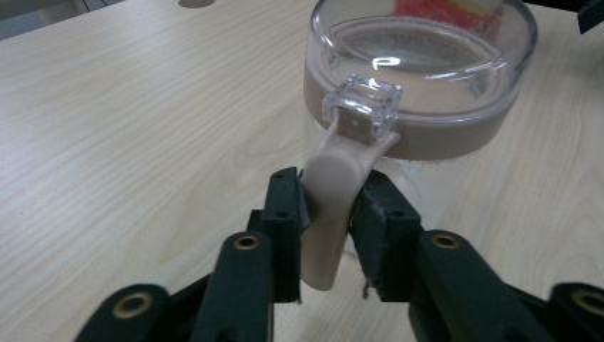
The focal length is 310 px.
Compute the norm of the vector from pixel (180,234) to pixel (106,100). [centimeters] About 15.7 centimeters.
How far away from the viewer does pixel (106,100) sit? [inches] The camera is 10.0 inches from pixel (106,100).
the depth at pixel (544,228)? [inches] Looks like 6.9 inches.
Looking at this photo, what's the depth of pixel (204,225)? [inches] Close to 6.9 inches.
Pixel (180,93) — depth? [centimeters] Pixel (180,93) sits about 26.3 centimeters away.
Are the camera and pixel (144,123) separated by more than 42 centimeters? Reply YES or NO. NO
